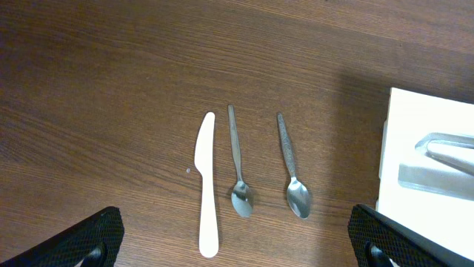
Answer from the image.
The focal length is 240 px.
Question: How far does the arm still need to advance before the fingertips are even with the steel spoon at x=298, y=196 in millimetres?
Answer: 163 millimetres.

Question: How far does the arm still need to advance before the fingertips are even with the white knife at x=203, y=153 in millimetres?
Answer: 192 millimetres.

Question: Is the steel spoon at x=298, y=196 on the left or right of the gripper as seen in the photo?
Answer: Right.

Question: Which way is the white knife at x=203, y=153 from the fingertips, left or right, and how far in millimetres?
Answer: Left: 43 millimetres.

